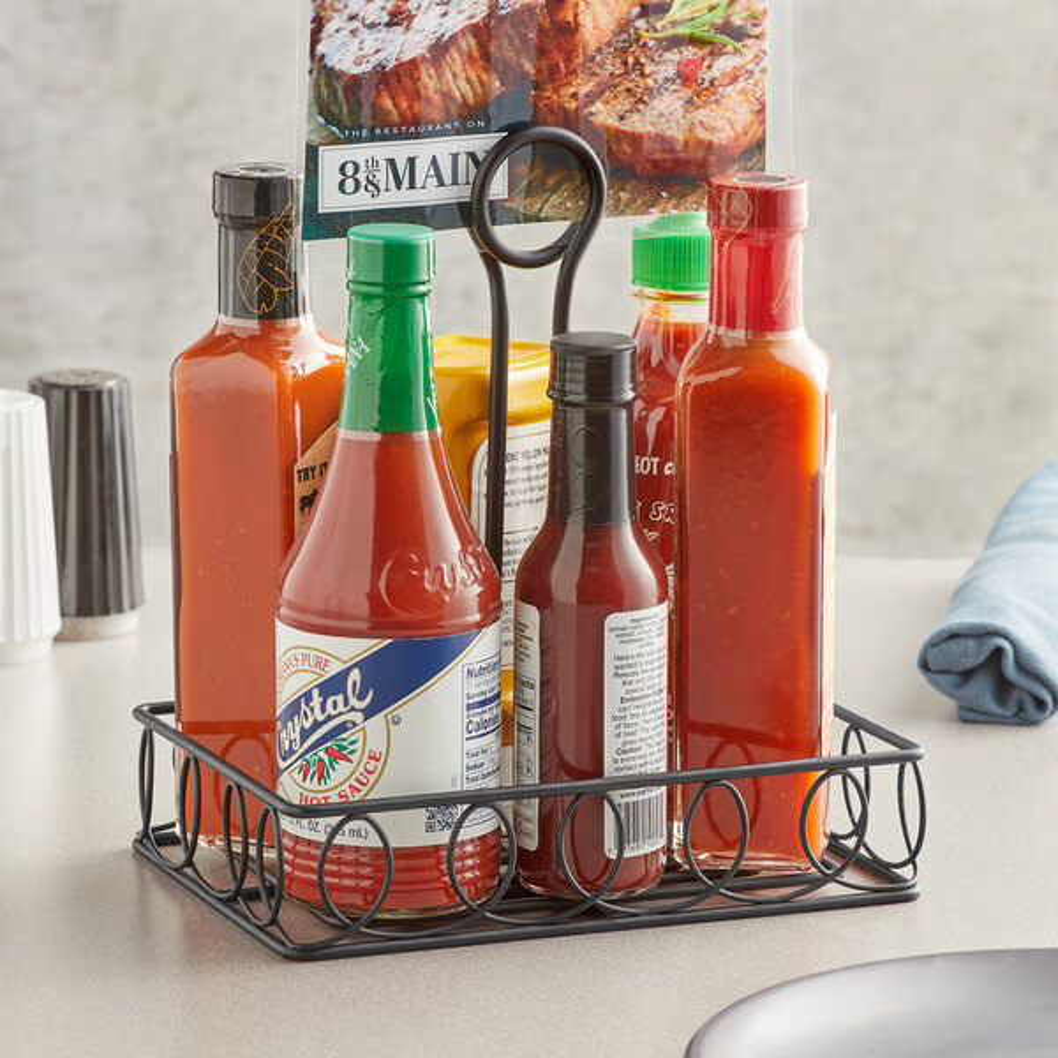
1. I'd like the distance from the camera to the bright green cap at (390,256).
approximately 81.2 cm
2. Estimate how far from the lens the black wire condiment caddy is.
approximately 87.5 cm
3. I need the width of the bright green cap at (390,256).
approximately 2.5 cm
4. How long do you think the red bottle cap at (757,201) is?
approximately 3.0 cm
5. Tell me how far into the scene the red bottle cap at (757,201) sits, measured from the camera.
approximately 83.9 cm
6. Please estimate the real-world length of the black bottle cap at (256,193), taking its longest visible dimension.
approximately 2.7 cm
7. What is the depth value of the yellow mustard bottle at (519,462)?
approximately 87.9 cm
